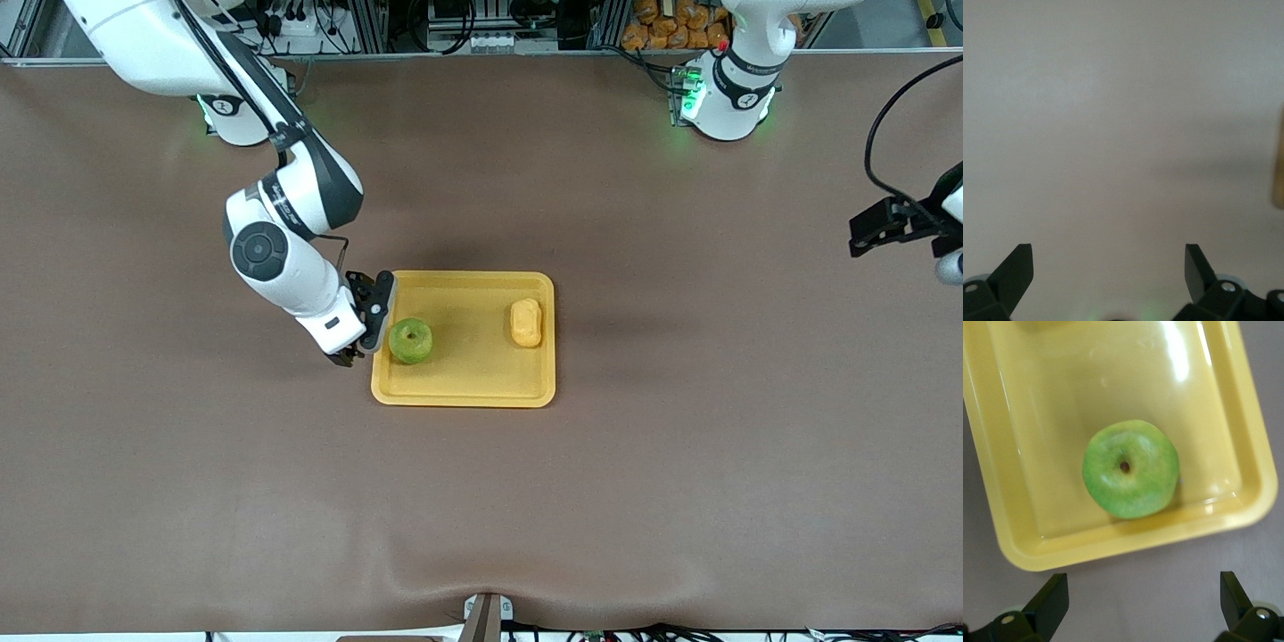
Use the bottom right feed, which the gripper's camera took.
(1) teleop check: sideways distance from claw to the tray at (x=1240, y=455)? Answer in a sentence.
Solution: I need to move sideways to line up with the tray at (x=1240, y=455), and the move is 8.7 cm to the right.
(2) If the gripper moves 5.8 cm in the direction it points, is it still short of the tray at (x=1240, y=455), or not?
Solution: yes
